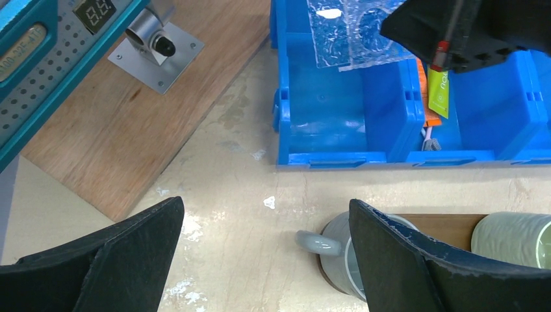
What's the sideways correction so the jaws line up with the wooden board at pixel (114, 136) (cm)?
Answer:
left 21.7cm
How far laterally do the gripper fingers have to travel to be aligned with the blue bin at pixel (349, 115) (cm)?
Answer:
right 11.3cm
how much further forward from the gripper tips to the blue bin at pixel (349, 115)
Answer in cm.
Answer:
25.0cm
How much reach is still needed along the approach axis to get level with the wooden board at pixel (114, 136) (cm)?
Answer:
19.3cm
